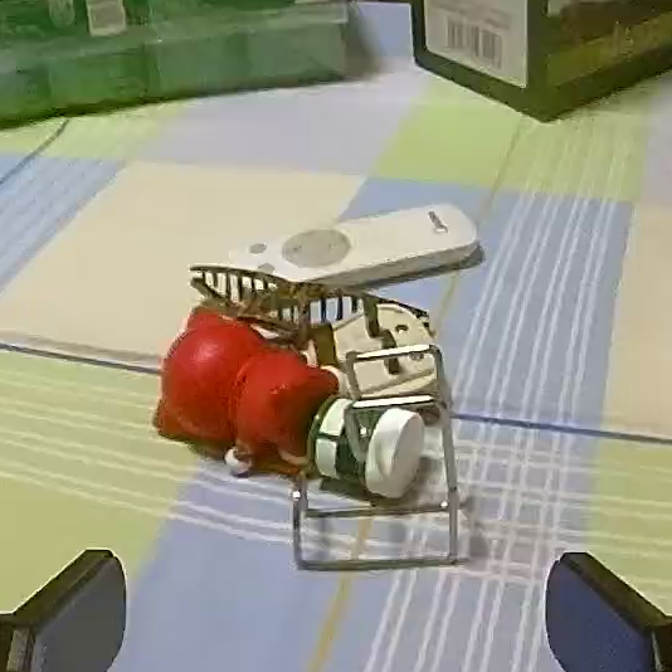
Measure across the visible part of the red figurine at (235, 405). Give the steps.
True size ≈ 4.4 cm
Edge pixels: (215, 444), (270, 341)
Size in the image = √((270 - 215)² + (444 - 341)²) = 117 px
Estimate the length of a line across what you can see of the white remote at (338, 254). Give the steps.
True size ≈ 10.4 cm
Edge pixels: (256, 270), (475, 230)
Size in the image = √((475 - 256)² + (270 - 230)²) = 223 px
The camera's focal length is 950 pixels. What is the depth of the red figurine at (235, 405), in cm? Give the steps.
Depth = focal length × true size / size in the image = 950 × 4.4 / 117 = 35.7 cm
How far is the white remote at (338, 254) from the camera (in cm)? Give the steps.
Depth = focal length × true size / size in the image = 950 × 10.4 / 223 = 44.3 cm
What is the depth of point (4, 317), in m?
0.436
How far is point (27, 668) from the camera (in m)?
0.096
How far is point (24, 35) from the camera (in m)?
0.559
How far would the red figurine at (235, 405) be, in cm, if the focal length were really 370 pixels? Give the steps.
Depth = focal length × true size / size in the image = 370 × 4.4 / 117 = 13.9 cm
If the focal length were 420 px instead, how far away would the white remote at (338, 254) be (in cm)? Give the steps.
Depth = focal length × true size / size in the image = 420 × 10.4 / 223 = 19.6 cm
